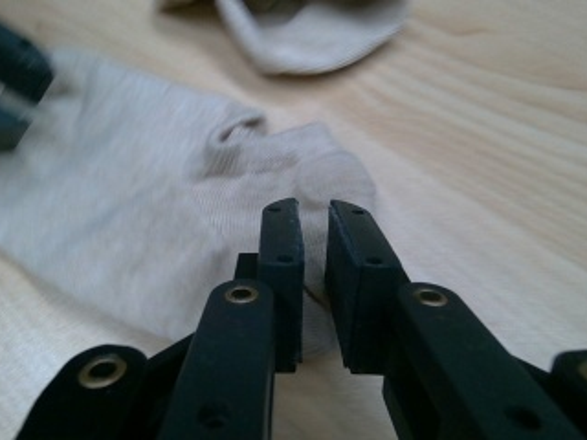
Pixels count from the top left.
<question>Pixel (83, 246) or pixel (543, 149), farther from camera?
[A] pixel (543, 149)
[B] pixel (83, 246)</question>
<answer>[A]</answer>
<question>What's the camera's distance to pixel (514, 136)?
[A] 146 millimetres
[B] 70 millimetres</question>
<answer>[A]</answer>
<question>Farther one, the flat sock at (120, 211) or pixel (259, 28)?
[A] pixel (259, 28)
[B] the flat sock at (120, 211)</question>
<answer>[A]</answer>
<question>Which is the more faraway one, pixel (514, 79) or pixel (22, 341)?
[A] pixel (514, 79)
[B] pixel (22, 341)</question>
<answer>[A]</answer>
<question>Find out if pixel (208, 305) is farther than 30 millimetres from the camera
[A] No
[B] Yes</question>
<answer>[B]</answer>
